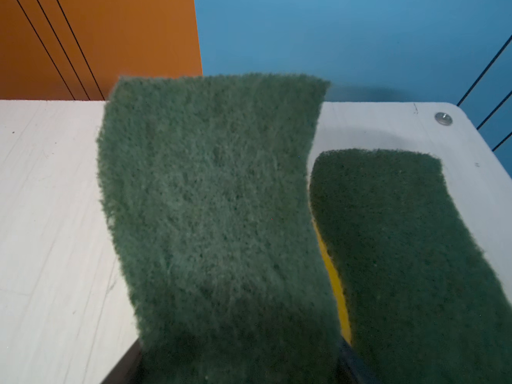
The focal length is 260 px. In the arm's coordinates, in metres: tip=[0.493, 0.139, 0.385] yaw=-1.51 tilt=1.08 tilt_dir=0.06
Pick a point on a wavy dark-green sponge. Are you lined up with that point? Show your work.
Wavy dark-green sponge: pixel (205, 145)
Spot straight below the gripper: (240, 350)
Gap right in the picture ~ -0.011 m
Gap up in the picture ~ 0.043 m
Picture right, in the arm's axes = (cos(yaw), sin(yaw)) = (cos(-1.51), sin(-1.51)) = (0.061, -0.998)
Picture up, in the arm's axes = (-sin(yaw), cos(yaw)) = (0.998, 0.061)
Move = gap right * picture right + gap up * picture up = -0.011 * (0.061, -0.998) + 0.043 * (0.998, 0.061) = (0.042, 0.014) m
Target = tip + move = (0.493, 0.139) + (0.042, 0.014) = (0.535, 0.153) m
Distance to move = sqrt(0.042**2 + 0.014**2) = 0.044 m
Lined up (within 0.02 m)? 0.044 >= 0.02, so no
